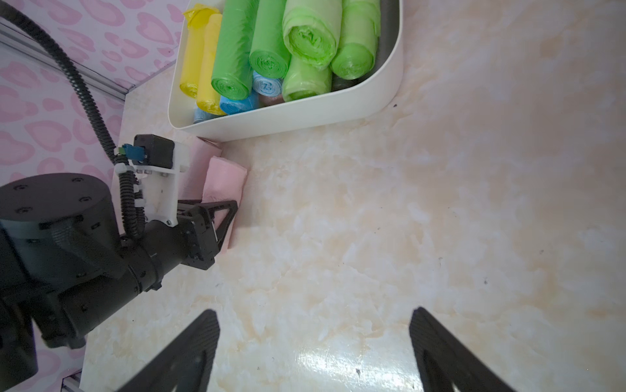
the longer bright green roll near column 311, row 19 forward offset from the fingertips along the approach axis ... 165 mm.
tool-frame up/down offset to the longer bright green roll near column 311, row 19 ... Up: 130 mm.
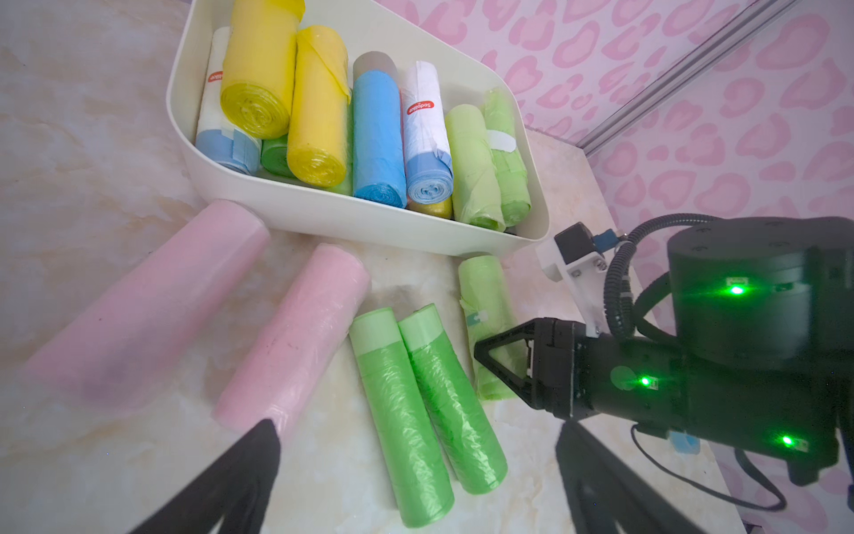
the yellow roll near column 256, row 97 forward offset from the fingertips along the approach axis ... 175 mm.
tool-frame up/down offset to the storage box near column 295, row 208 ... Up: 23 mm.
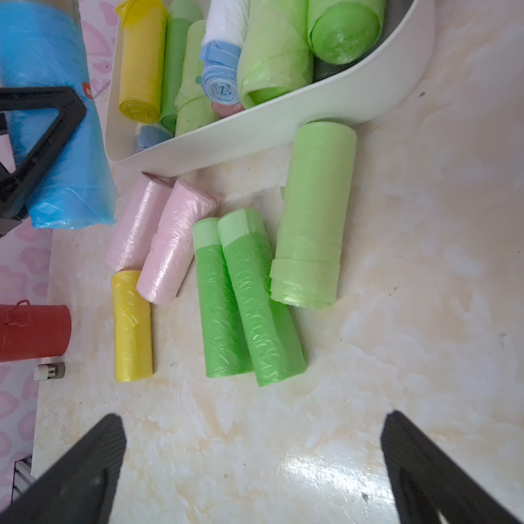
the pink roll near column 191, row 206 forward offset from the fingertips along the approach axis ... 248 mm.
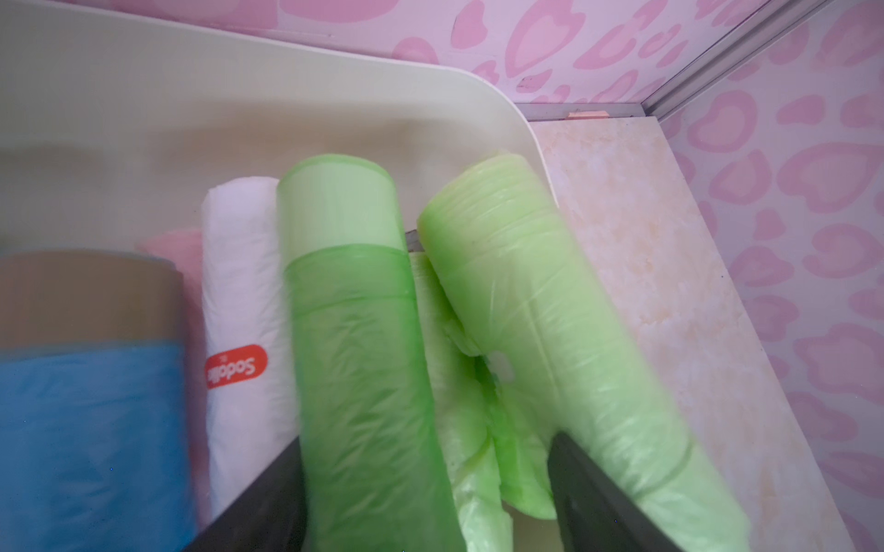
the white roll near column 250, row 366 forward offset from the fingertips along the approach axis ... 12 mm.
